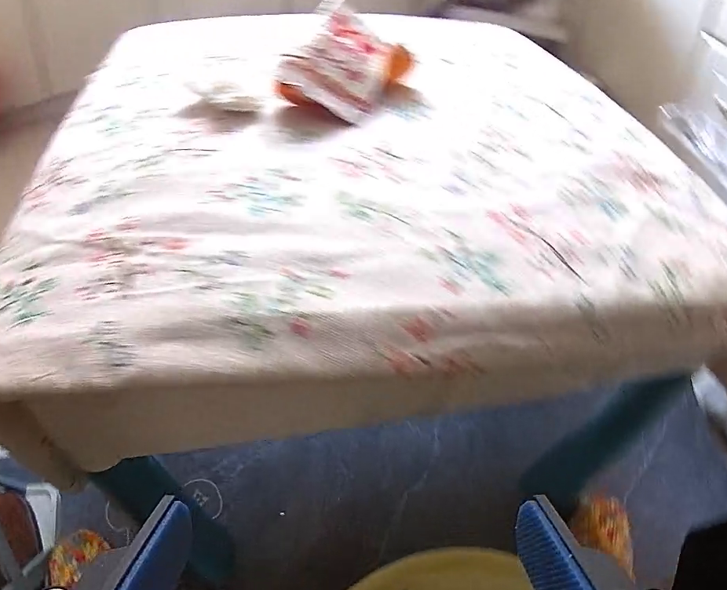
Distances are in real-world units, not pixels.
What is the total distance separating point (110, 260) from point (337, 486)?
0.454 meters

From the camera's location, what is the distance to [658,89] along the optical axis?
0.873 meters

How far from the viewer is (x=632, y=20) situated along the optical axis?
897mm

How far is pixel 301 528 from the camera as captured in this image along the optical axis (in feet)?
1.706

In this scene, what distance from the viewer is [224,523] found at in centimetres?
51.3

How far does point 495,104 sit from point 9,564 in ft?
2.052

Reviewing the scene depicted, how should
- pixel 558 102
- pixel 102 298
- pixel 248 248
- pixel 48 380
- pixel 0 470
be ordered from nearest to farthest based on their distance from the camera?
pixel 48 380, pixel 102 298, pixel 248 248, pixel 558 102, pixel 0 470

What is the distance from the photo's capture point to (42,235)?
8.11 inches

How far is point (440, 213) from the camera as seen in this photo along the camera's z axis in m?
0.241

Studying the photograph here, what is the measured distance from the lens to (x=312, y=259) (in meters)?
0.207

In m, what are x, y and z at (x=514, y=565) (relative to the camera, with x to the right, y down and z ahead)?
(0.104, 0.177, 0.276)

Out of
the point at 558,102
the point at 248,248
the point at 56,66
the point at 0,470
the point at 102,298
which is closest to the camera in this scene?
the point at 102,298

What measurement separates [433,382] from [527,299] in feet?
0.188

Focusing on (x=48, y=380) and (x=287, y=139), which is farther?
(x=287, y=139)

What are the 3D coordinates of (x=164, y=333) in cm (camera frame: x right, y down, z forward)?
(-7.4, 1.2, 17.0)

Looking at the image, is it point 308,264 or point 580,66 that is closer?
point 308,264

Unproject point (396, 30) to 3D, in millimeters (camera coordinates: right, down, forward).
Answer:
(38, -304, 494)

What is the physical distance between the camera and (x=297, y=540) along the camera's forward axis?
1.673 feet

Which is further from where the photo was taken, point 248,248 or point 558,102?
point 558,102

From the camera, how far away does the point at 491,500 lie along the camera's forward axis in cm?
56.5

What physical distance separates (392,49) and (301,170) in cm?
16.0

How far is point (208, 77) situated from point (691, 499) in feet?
2.733

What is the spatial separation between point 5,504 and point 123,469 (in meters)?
0.354
